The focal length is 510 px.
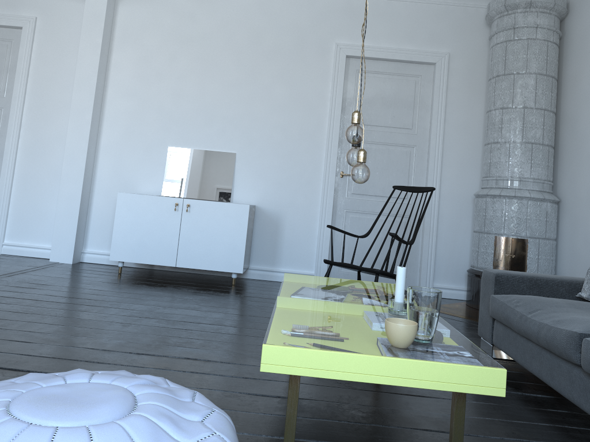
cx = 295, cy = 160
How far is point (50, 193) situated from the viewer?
16.9 feet

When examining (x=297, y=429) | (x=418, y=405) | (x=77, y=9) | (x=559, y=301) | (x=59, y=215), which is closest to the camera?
(x=297, y=429)

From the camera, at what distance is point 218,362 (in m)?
2.34

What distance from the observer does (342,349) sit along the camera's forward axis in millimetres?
7951

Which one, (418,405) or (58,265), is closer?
(418,405)

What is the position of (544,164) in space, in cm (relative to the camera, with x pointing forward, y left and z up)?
(448, -220, -3)

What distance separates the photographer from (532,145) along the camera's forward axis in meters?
4.48

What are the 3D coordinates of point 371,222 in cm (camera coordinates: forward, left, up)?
(513, -77, -63)

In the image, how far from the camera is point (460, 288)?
16.3 ft

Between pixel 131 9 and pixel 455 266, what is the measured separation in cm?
424

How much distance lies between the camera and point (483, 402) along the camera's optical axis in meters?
2.15

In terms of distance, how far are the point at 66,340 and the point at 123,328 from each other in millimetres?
360

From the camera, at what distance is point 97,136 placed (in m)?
5.21

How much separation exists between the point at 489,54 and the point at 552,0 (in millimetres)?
811

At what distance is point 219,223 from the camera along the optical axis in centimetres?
454

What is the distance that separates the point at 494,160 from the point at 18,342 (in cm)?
393

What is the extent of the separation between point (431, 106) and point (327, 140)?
113cm

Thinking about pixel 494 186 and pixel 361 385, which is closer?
pixel 361 385

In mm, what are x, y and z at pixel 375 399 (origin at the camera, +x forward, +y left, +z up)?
(2071, -328, -975)

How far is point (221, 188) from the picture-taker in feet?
16.7

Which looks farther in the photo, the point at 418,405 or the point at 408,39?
the point at 408,39

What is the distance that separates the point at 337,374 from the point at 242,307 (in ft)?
8.22

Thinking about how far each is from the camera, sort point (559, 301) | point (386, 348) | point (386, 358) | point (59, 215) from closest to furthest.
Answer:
point (386, 358)
point (559, 301)
point (59, 215)
point (386, 348)
